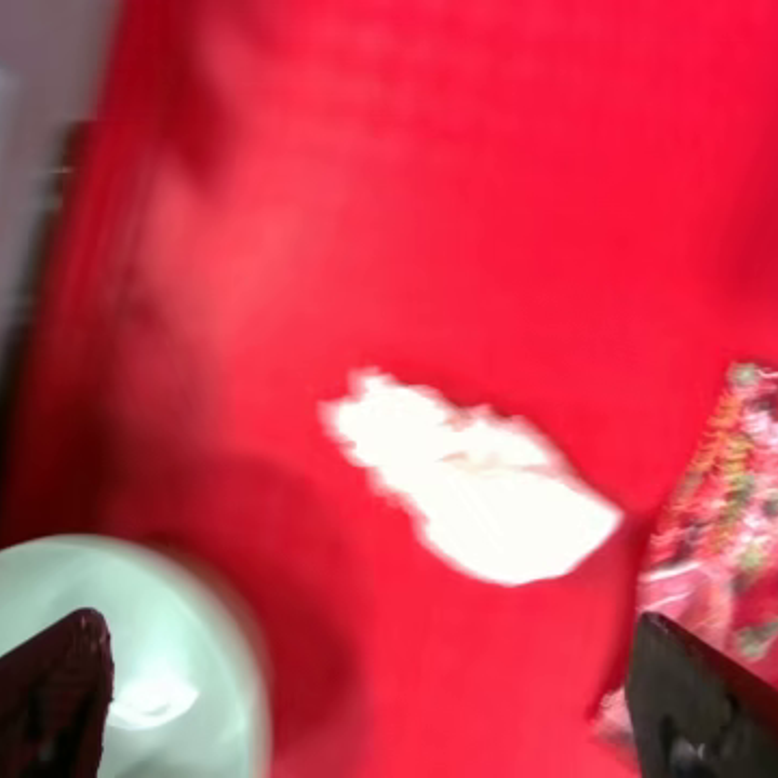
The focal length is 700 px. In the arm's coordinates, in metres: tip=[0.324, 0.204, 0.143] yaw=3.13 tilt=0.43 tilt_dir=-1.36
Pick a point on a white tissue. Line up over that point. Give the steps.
White tissue: pixel (472, 472)
Going straight down, the gripper lands at: (410, 484)
Gap right in the image ≈ 0.021 m
Gap up in the image ≈ 0.006 m
Image right, in the arm's axes = (cos(yaw), sin(yaw)) = (cos(3.13), sin(3.13)) = (-1.000, 0.012)
Image up, in the arm's axes = (-sin(yaw), cos(yaw)) = (-0.012, -1.000)
Move = gap right * image right + gap up * image up = 0.021 * (-1.000, 0.012) + 0.006 * (-0.012, -1.000) = (-0.021, -0.006) m
Goal = tip + move = (0.324, 0.204) + (-0.021, -0.006) = (0.303, 0.198) m
Distance to move = sqrt((-0.021)^2 + (-0.006)^2) = 0.022 m
Lined up before the move (within 0.02 m)? 0.022 >= 0.02, so no
